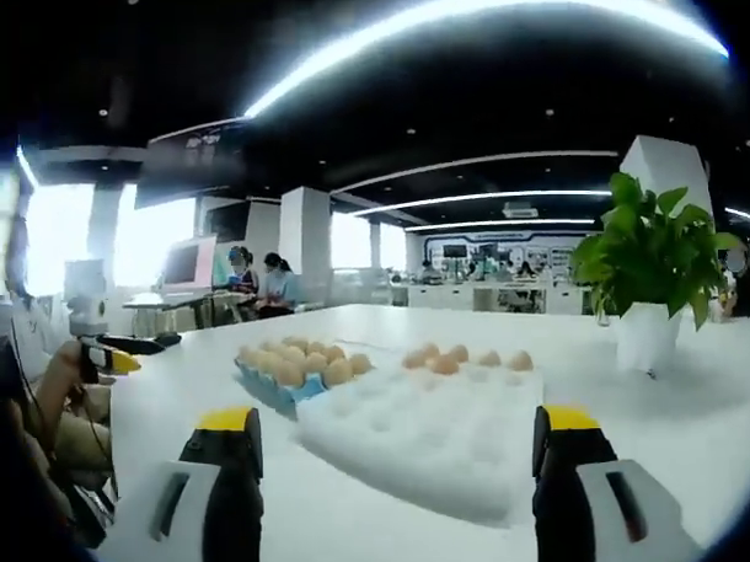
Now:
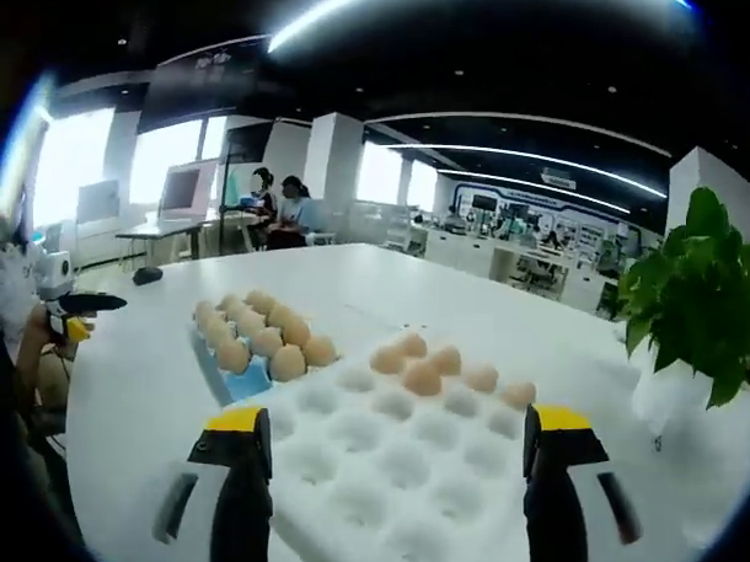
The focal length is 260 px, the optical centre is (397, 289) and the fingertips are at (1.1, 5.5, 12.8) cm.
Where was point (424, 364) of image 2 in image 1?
[444, 356]
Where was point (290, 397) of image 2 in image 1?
[350, 391]
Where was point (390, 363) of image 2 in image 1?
[416, 361]
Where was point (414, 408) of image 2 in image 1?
[442, 383]
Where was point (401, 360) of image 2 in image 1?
[423, 359]
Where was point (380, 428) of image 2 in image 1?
[420, 397]
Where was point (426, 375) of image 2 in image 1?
[447, 362]
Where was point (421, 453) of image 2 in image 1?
[456, 404]
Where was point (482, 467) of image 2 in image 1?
[503, 404]
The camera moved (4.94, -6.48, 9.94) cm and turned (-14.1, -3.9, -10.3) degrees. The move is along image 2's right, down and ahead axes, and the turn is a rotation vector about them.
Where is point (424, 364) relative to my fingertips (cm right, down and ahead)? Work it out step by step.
Match in image 1: (444, 356)
Lens distortion: small
With the camera's turn undone = (444, 356) rotated by (14.1, 3.9, 10.3) degrees = (454, 300)
Shift in y = 300 − 364 = -64 px
Pixels from centre = 300 − 289 = 11 px
Depth = (focal length × move down − pixels from centre × move ahead) ÷ shift = (260 × (-6.48) − 11 × 9.94) ÷ (-64) = (-1684.8 − 109.34) ÷ (-64) = -1794.14 ÷ (-64) = 28.0 cm
Right of the camera ≈ 3.1 cm
Down from the camera ≈ 8.4 cm
From the fingertips = (right, down, depth) − fingertips = (3.1, 8.4, 28.0) − (1.1, 5.5, 12.8) = (2.0, 2.9, 15.2) cm
If I closed now, would that point be between the fingertips? no
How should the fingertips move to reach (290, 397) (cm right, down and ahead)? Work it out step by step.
Match in image 1: (350, 391)
Lens distortion: too large to triangulate
Estimated depth ≈ 21.5 cm
Right of the camera ≈ -10.1 cm
Down from the camera ≈ 10.3 cm
From the fingertips = (right, down, depth) − fingertips = (-10.1, 10.3, 21.5) − (1.1, 5.5, 12.8) = (-11.2, 4.8, 8.7) cm
If I closed now, would that point be between the fingertips? no
